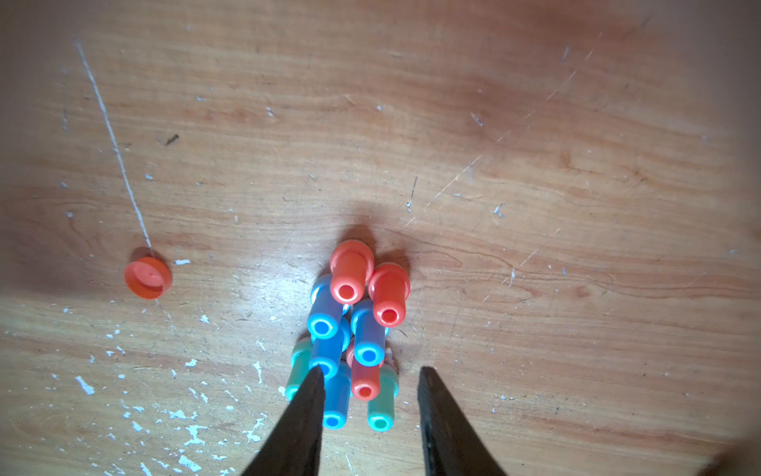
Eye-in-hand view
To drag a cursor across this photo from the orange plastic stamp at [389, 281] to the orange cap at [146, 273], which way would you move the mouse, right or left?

left

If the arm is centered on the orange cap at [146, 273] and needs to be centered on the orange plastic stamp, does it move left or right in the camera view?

right

